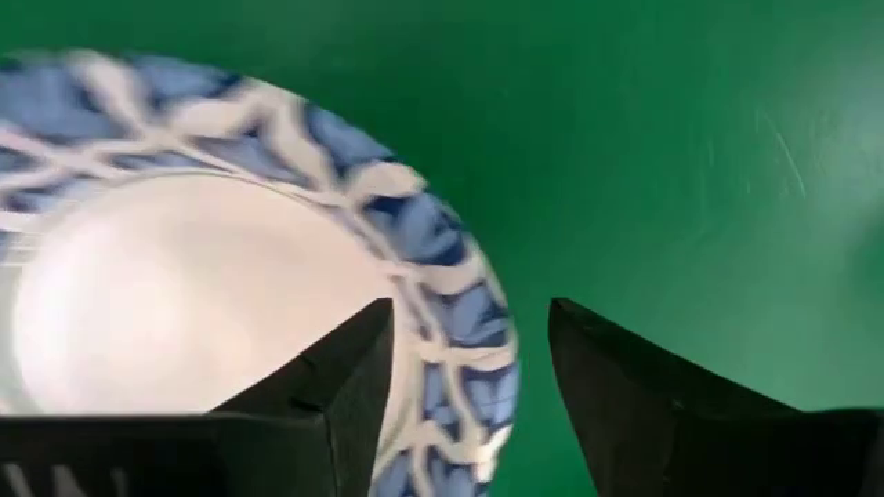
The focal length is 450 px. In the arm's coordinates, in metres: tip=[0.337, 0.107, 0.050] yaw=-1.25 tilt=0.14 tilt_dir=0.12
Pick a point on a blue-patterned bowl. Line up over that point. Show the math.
Blue-patterned bowl: pixel (118, 124)
Spot straight below the gripper: (483, 322)
Gap right in the picture ≈ -0.083 m
Gap up in the picture ≈ 0.046 m
Picture right, in the arm's axes = (cos(yaw), sin(yaw)) = (cos(-1.25), sin(-1.25)) = (0.315, -0.949)
Picture up, in the arm's axes = (-sin(yaw), cos(yaw)) = (0.949, 0.315)
Move = gap right × picture right + gap up × picture up = -0.083 × (0.315, -0.949) + 0.046 × (0.949, 0.315) = (0.018, 0.093) m
New position = tip + move = (0.337, 0.107) + (0.018, 0.093) = (0.355, 0.200) m
Distance to move = √(0.018² + 0.093²) = 0.095 m
Lined up to begin with (within 0.02 m)? 0.095 ≥ 0.02, so no
